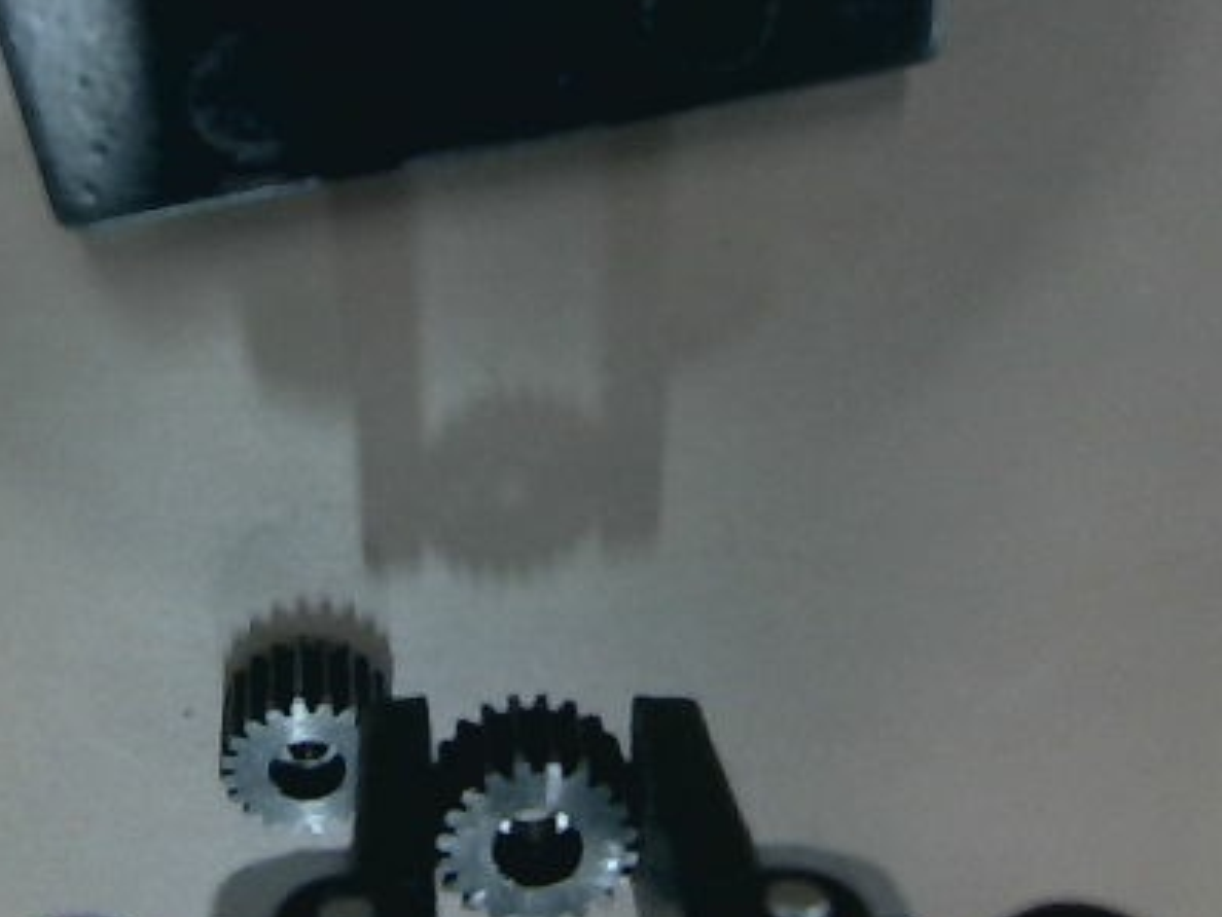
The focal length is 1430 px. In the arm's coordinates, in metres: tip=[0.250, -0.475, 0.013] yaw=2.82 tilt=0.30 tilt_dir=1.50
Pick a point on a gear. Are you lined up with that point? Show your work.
Gear: at (538, 847)
Going straight down, the gripper lands at: (529, 787)
Offset right in the picture ≈ -0.001 m
Offset up in the picture ≈ 0.002 m
Picture right, in the arm's axes = (cos(yaw), sin(yaw)) = (cos(2.82), sin(2.82)) = (-0.949, 0.316)
Picture up, in the arm's axes = (-sin(yaw), cos(yaw)) = (-0.316, -0.949)
Move = offset right × picture right + offset up × picture up = -0.001 × (-0.949, 0.316) + 0.002 × (-0.316, -0.949) = (0.000, -0.002) m
Target = tip + move = (0.250, -0.475) + (0.000, -0.002) = (0.250, -0.477) m
Length of the move = √(0.000² + (-0.002)²) = 0.002 m
Lined up (within 0.02 m)? 0.002 < 0.02, so yes
